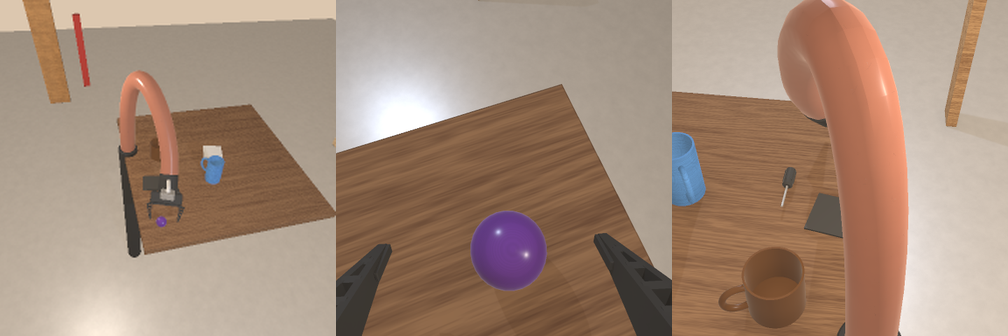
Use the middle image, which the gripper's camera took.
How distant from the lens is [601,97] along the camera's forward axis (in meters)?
1.304

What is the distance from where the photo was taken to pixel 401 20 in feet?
4.376

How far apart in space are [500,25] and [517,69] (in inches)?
11.10

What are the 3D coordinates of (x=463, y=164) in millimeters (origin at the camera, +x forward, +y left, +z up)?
(169, 27, 2)

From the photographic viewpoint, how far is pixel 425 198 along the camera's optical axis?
0.161 metres

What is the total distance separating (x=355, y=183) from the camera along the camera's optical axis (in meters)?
0.159

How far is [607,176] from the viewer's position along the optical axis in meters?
0.176

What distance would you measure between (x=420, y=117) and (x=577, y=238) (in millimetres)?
1147

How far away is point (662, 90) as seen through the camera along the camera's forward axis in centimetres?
134.5

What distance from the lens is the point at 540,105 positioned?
18.6cm

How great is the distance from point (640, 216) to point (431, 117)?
1.017m

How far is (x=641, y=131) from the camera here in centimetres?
126.8

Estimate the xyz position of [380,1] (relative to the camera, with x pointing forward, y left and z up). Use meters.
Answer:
(1.357, 0.655, 0.880)

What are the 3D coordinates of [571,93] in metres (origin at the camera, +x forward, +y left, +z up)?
(1.295, -0.325, 0.364)

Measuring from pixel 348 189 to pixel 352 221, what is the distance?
0.020m

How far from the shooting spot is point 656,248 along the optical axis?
1115 mm
